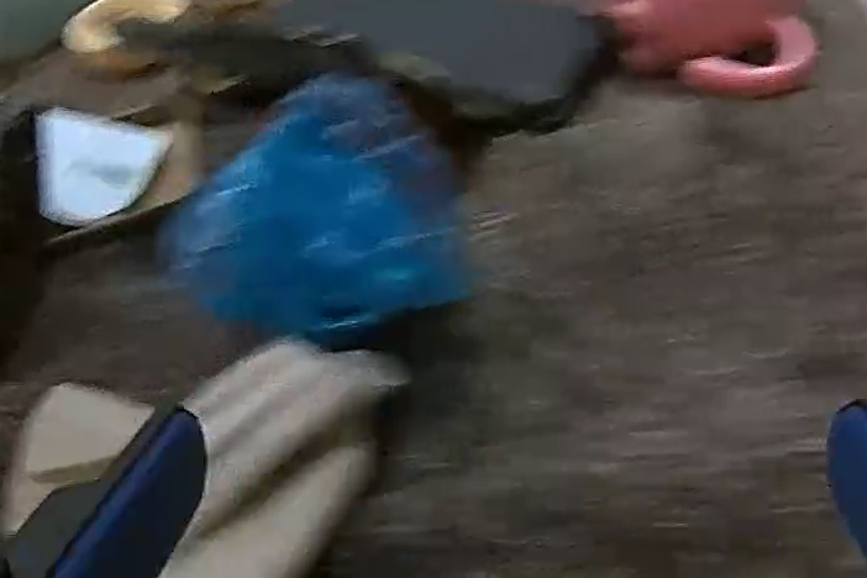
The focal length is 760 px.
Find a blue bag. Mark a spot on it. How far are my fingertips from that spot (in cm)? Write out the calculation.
Where the fingertips would meet: at (520, 392), depth ≈ 12.9 cm
Blue bag: at (327, 226), depth ≈ 17.7 cm
Ahead = object depth - fingertip depth = 17.7 - 12.9 = 4.8 cm
Right of the fingertips ≈ -4.5 cm
Down from the fingertips ≈ -2.6 cm
Straight-line distance = √(ahead² + right² + down²) = √(4.8² + (-4.5)² + (-2.6)²) = 7.1 cm
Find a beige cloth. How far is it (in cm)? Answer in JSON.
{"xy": [279, 416], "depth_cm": 15.3}
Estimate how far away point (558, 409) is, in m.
0.187
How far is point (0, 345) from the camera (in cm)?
19.4
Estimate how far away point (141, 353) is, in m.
0.197
